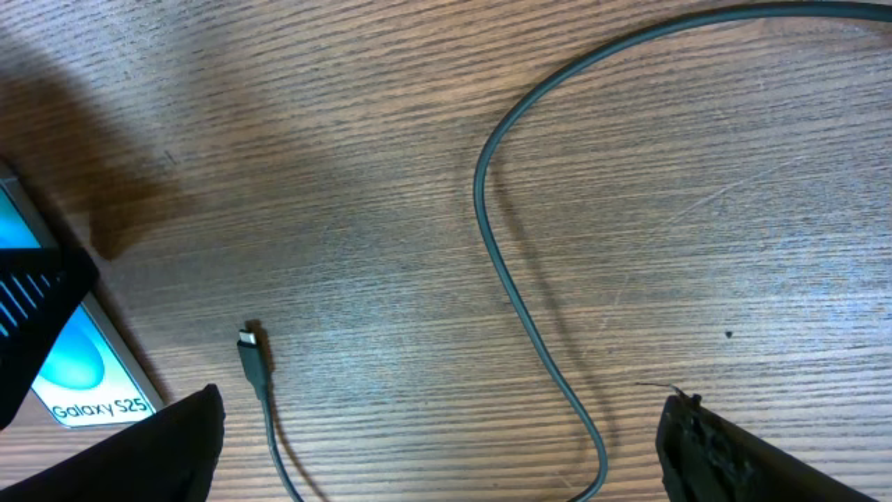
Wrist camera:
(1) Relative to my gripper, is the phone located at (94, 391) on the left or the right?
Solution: left
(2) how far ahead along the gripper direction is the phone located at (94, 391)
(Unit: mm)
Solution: approx. 110 mm
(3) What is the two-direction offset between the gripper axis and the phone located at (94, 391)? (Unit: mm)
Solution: left: 183 mm, down: 94 mm
